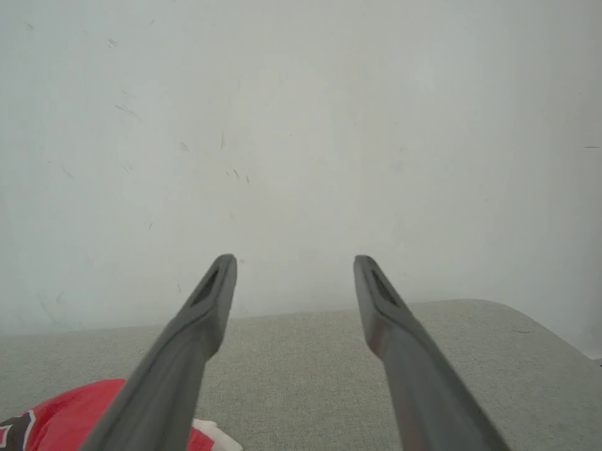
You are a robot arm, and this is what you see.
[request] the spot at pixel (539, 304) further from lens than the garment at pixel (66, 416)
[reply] yes
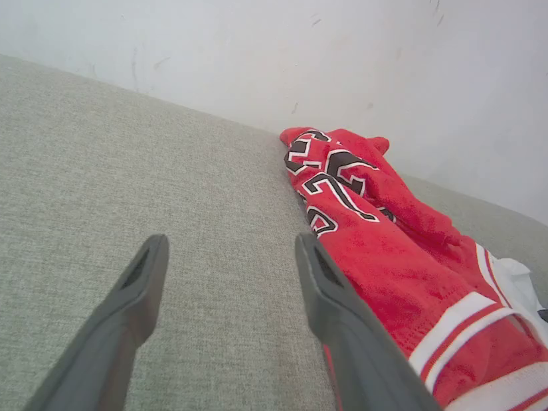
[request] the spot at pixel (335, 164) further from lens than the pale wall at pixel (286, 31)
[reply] no
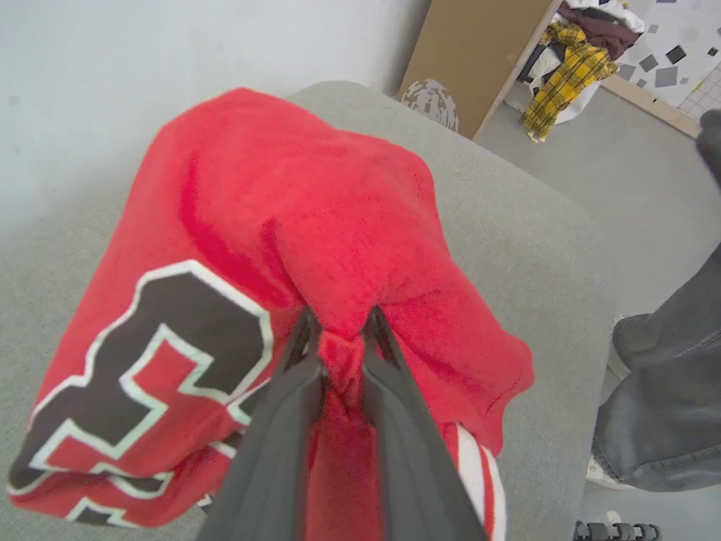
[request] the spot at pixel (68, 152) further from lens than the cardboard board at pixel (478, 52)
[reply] no
